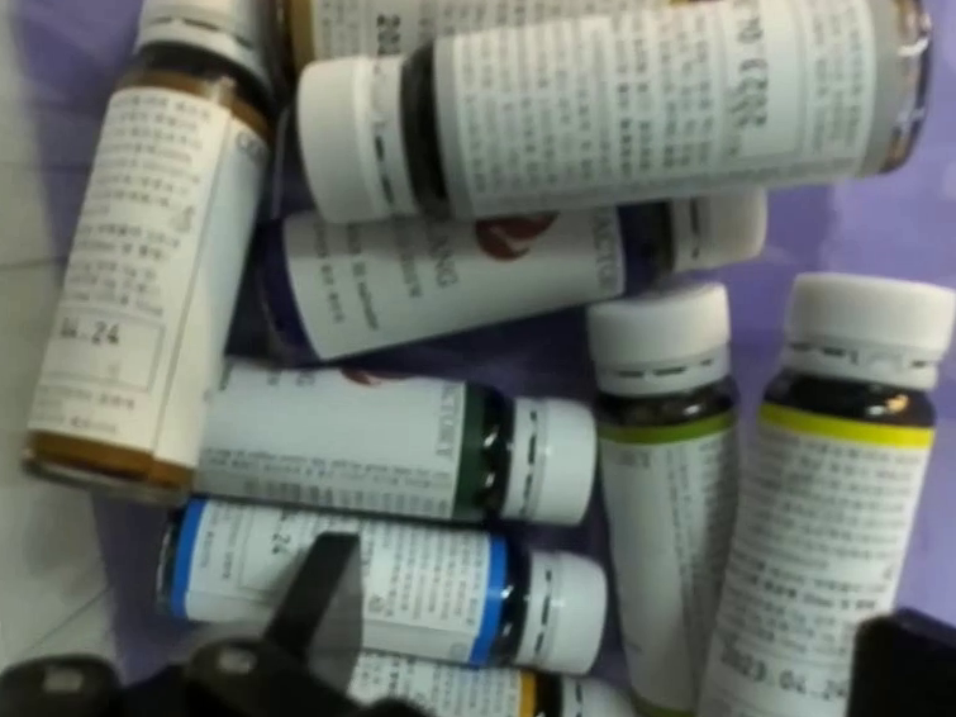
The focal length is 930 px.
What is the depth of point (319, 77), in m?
0.126
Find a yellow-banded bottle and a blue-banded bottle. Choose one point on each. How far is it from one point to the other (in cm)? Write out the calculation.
Yellow-banded bottle: pixel (809, 545), depth ≈ 13.6 cm
Blue-banded bottle: pixel (423, 582), depth ≈ 15.3 cm
Gap in the image plane ≈ 5.7 cm
Depth gap = 15.3 - 13.6 = 1.7 cm
Distance = sqrt(gap in the image plane^2 + depth gap^2) = sqrt(5.7^2 + 1.7^2) = 5.9 cm
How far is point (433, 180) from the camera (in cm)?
12.7
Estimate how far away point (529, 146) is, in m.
0.119
